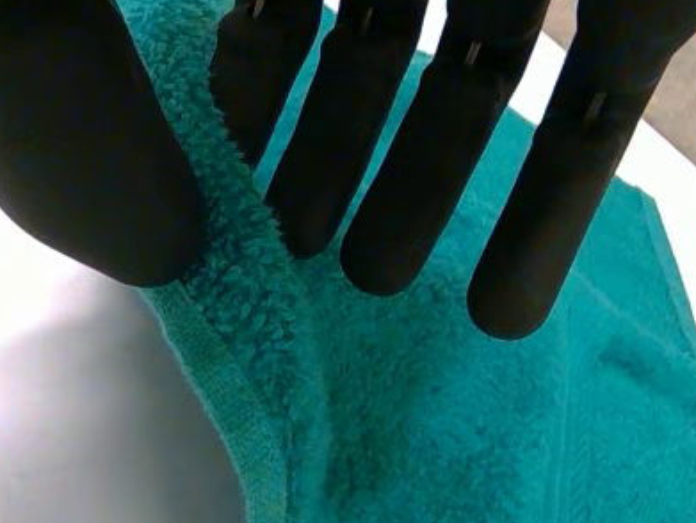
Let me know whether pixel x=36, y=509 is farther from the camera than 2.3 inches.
Yes.
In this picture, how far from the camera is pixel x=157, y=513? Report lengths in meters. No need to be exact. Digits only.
0.14
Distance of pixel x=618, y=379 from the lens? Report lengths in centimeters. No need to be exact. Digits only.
27
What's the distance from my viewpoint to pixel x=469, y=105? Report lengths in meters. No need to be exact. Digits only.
0.13
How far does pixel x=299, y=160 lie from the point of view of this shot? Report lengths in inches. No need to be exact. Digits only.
5
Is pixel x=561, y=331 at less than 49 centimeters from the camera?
Yes.
